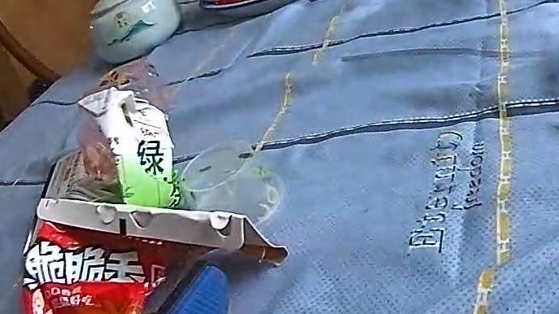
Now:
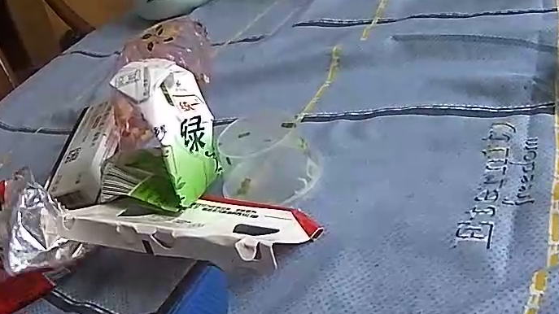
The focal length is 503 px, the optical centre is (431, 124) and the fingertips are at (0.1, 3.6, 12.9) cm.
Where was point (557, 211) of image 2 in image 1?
[504, 211]
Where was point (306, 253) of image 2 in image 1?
[274, 273]
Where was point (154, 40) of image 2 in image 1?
[112, 84]
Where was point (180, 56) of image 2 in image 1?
[141, 94]
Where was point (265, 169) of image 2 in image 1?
[229, 199]
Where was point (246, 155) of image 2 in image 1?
[210, 188]
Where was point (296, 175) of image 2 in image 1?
[258, 202]
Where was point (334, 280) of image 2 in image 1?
[299, 296]
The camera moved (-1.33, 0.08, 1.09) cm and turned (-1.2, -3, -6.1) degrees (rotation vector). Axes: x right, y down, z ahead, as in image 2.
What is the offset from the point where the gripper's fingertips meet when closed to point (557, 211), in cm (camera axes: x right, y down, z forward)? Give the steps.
In image 1: (504, 211)
Lens distortion: too large to triangulate
Estimated depth ≈ 20.2 cm
Right of the camera ≈ 5.3 cm
Down from the camera ≈ 3.6 cm
From the fingertips = (right, down, depth) − fingertips = (5.3, 3.6, 20.2) − (0.1, 3.6, 12.9) = (5.2, 0.0, 7.3) cm
Is that point where the fingertips would close? no
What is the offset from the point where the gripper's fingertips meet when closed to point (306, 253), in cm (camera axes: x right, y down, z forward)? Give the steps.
In image 1: (274, 273)
Lens distortion: too large to triangulate
Estimated depth ≈ 20.6 cm
Right of the camera ≈ -5.3 cm
Down from the camera ≈ 5.5 cm
From the fingertips = (right, down, depth) − fingertips = (-5.3, 5.5, 20.6) − (0.1, 3.6, 12.9) = (-5.4, 1.9, 7.7) cm
Is that point where the fingertips would close? no
